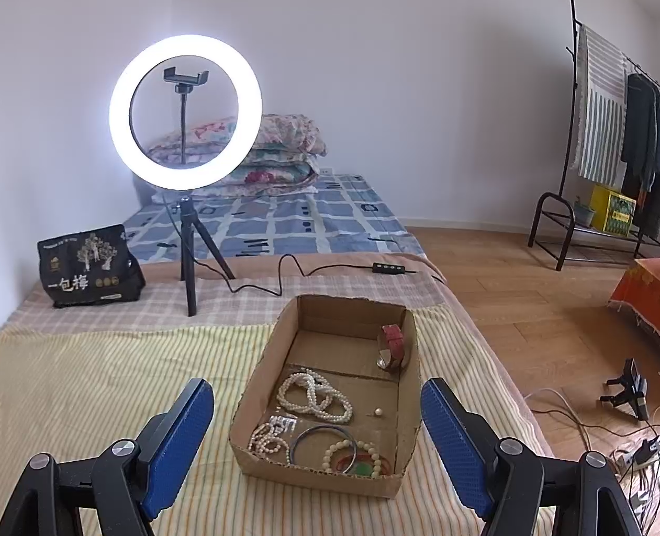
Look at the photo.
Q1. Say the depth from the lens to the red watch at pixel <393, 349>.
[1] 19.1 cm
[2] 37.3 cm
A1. [2]

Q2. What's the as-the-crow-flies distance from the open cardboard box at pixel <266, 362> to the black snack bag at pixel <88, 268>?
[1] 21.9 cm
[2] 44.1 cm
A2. [2]

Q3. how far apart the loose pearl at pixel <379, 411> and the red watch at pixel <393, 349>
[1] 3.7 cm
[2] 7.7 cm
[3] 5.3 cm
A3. [2]

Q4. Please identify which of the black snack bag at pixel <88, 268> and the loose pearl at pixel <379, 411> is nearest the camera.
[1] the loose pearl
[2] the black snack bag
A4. [1]

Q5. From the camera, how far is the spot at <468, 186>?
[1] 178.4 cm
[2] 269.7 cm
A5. [1]

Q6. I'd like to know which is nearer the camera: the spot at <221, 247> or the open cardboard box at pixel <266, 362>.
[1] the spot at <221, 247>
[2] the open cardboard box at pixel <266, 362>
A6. [2]

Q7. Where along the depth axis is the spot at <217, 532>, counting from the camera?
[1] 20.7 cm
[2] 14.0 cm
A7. [1]

